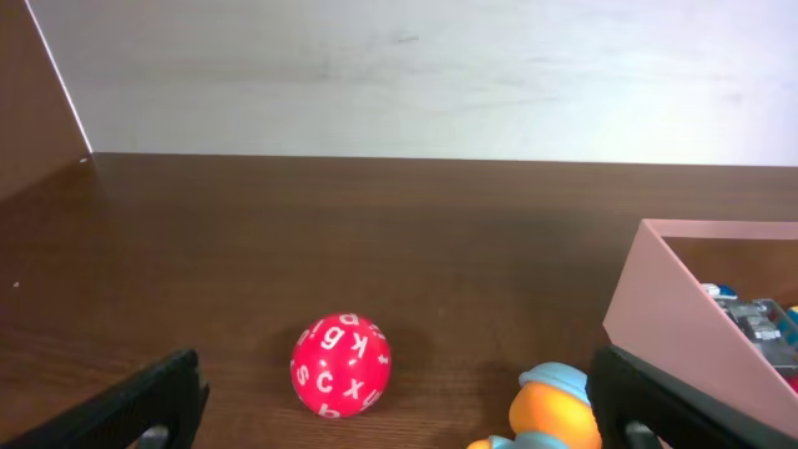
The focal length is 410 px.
Find the true width of the ball @ (342, 351). Tell me briefly.
=> 6.1 cm, roughly.
how far is it the ball @ (342, 351) to the blue cap @ (552, 373)
Answer in a sentence.
=> I get 12.5 cm.
